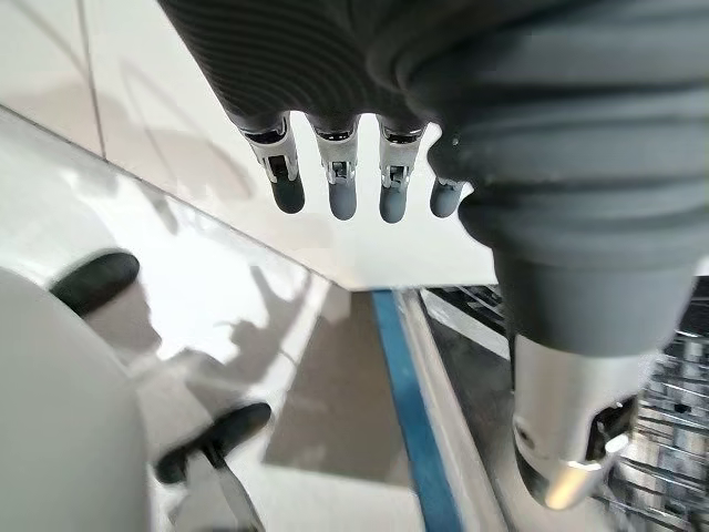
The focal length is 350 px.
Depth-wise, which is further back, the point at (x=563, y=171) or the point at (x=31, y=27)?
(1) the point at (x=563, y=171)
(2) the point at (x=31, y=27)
(2) the point at (x=31, y=27)
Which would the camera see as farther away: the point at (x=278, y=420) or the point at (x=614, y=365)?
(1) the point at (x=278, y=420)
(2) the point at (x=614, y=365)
(1) the point at (x=278, y=420)
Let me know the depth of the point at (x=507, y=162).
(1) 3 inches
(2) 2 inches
(2) 2 inches
